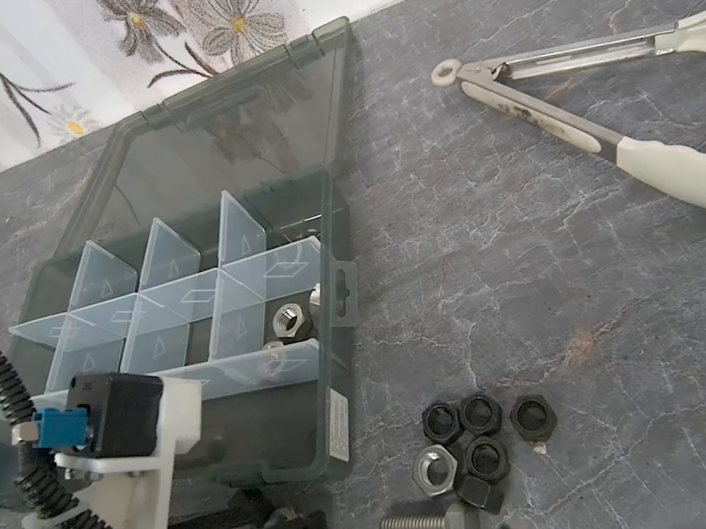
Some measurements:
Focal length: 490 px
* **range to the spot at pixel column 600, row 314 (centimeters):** 26.9
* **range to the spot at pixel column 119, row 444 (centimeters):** 19.1
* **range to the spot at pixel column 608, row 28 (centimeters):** 35.6
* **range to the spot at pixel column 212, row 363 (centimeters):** 29.6
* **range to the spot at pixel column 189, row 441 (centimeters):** 21.3
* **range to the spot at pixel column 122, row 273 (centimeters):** 43.9
